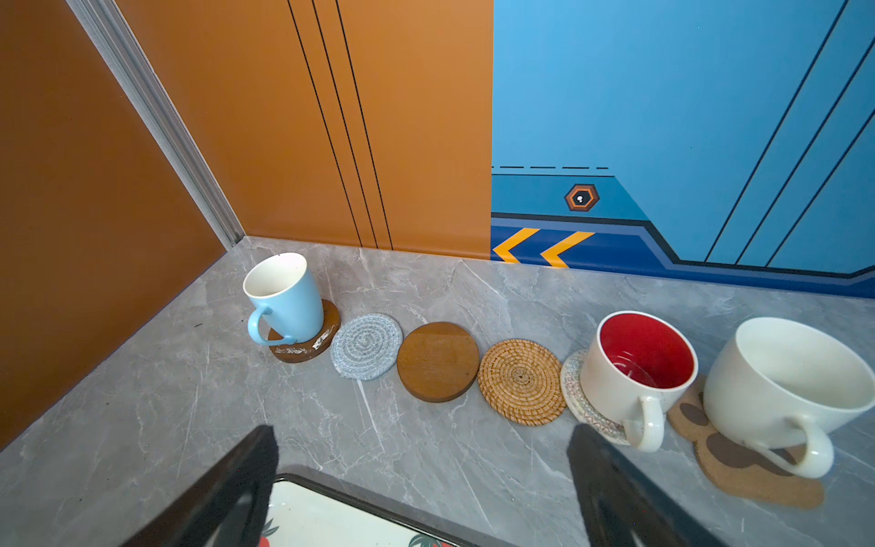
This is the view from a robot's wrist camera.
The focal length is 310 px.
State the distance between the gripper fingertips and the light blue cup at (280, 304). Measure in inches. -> 13.5 inches
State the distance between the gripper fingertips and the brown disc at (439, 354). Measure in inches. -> 12.7 inches
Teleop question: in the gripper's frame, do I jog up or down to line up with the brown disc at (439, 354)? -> down
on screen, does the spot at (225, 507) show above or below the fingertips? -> below
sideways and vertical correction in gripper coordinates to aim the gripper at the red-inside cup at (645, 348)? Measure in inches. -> right 9.7 inches, down 5.7 inches
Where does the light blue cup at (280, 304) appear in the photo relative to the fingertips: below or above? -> above
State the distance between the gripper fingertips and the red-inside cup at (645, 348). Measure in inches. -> 13.7 inches
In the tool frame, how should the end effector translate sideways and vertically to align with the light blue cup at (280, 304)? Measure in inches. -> left 7.1 inches, down 5.1 inches
